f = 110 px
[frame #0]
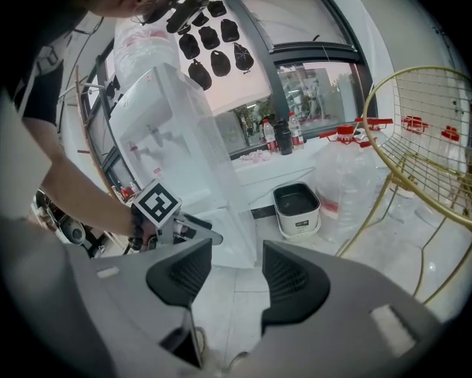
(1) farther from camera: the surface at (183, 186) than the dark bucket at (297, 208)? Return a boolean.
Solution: false
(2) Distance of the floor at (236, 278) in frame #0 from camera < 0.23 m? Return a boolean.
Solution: false
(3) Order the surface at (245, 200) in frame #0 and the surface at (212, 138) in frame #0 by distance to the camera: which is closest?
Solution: the surface at (212, 138) in frame #0
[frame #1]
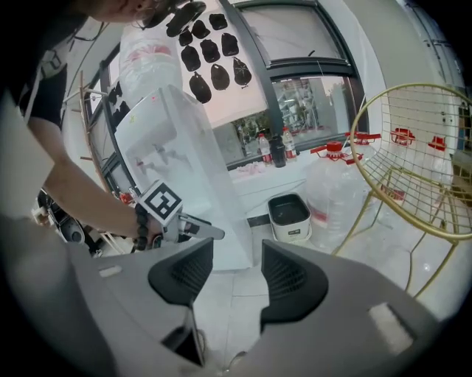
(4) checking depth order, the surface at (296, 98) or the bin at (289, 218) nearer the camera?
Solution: the bin at (289, 218)
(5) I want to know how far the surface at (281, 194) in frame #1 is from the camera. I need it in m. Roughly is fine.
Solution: roughly 0.69 m
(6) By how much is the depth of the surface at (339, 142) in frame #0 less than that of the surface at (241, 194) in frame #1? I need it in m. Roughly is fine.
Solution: 0.40 m
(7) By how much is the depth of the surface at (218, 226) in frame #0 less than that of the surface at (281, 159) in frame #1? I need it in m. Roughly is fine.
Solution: 0.29 m
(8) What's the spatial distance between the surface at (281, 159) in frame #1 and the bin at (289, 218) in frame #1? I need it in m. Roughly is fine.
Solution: roughly 0.36 m
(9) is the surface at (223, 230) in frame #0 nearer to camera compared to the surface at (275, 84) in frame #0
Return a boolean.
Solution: true
